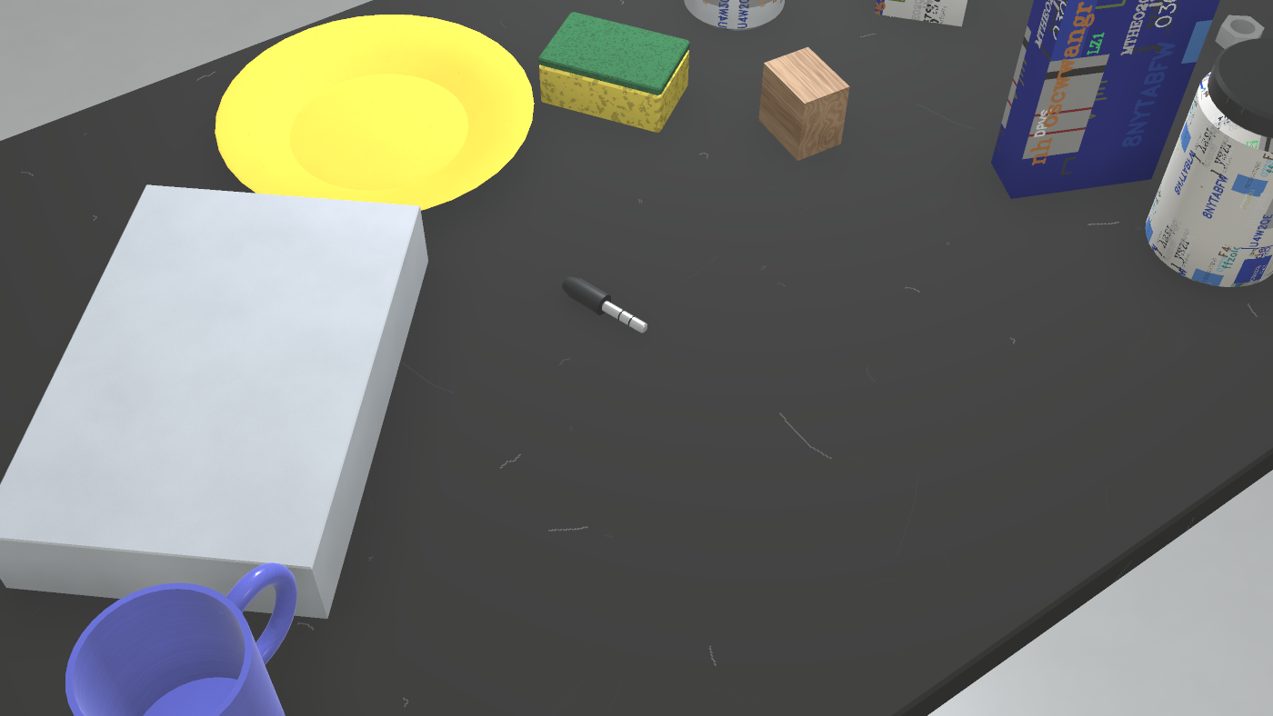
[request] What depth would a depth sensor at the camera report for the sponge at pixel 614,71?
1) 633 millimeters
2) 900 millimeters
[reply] 2
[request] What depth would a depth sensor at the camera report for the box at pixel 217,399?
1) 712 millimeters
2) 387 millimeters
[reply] 1
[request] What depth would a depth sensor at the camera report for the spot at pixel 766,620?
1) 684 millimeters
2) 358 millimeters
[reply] 1
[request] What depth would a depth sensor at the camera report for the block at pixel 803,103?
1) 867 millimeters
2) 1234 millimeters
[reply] 1
